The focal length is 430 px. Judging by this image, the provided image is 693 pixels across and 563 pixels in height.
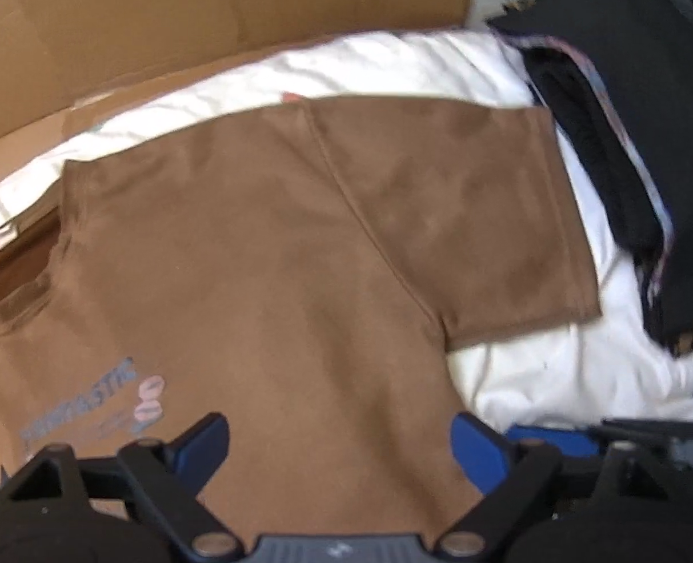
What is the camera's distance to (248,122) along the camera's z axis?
292 millimetres

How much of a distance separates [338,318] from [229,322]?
61 millimetres

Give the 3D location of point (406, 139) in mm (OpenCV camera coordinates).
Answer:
(42, -100, 284)

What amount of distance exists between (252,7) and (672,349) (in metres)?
0.434

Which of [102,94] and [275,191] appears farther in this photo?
[102,94]

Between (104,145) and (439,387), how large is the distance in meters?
0.308

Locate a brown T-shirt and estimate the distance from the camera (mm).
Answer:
(252, 260), 246 mm

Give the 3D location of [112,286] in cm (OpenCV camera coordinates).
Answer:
(-15.0, 0.1, 24.4)

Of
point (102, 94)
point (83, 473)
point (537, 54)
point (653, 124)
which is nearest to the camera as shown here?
point (83, 473)

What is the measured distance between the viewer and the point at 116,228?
26.1cm

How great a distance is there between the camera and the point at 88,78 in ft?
1.147

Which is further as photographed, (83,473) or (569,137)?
(569,137)

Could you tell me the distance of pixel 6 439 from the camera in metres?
0.203

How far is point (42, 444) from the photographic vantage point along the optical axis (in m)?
0.204

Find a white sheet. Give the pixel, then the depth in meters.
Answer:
(561, 374), 0.224 meters

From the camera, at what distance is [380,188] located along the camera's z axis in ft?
0.878

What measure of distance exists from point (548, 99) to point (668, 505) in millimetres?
284

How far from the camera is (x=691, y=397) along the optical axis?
0.215 meters

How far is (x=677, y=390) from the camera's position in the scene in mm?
216
